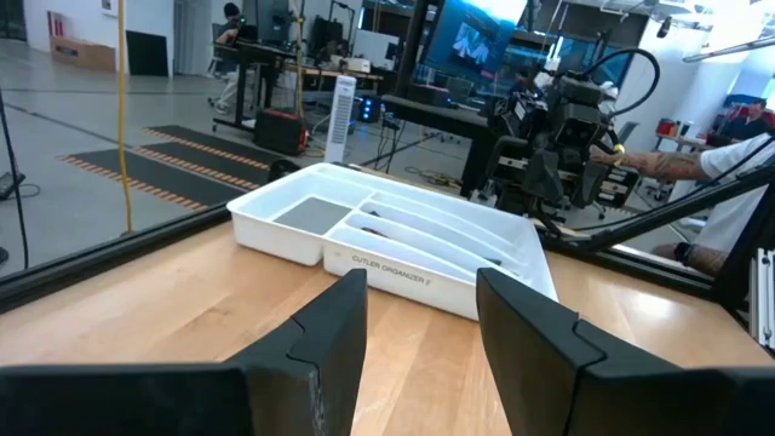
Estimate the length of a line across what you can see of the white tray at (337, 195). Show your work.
Real size ≈ 39.7 cm
Edges: (249, 192), (553, 285)
Size in pixels = √((553 - 249)² + (285 - 192)²) = 318 px
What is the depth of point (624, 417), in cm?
5.1
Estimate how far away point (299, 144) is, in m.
3.85
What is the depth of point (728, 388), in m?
0.04
